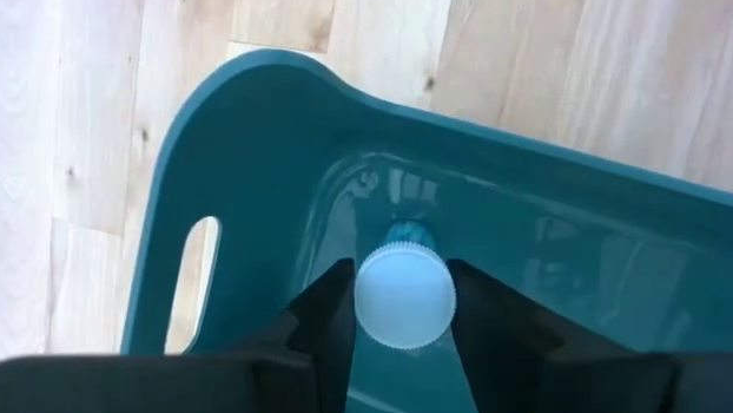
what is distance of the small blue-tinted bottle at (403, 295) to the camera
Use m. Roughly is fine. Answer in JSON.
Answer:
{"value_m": 0.09}
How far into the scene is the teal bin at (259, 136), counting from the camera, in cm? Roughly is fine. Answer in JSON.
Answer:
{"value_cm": 11}
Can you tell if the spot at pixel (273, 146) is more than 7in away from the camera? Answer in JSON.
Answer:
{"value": false}
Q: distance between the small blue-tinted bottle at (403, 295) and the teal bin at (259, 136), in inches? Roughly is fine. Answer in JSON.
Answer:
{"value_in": 2}
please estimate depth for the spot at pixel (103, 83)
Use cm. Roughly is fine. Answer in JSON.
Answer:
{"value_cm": 19}
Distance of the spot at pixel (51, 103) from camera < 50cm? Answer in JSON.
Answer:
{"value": true}
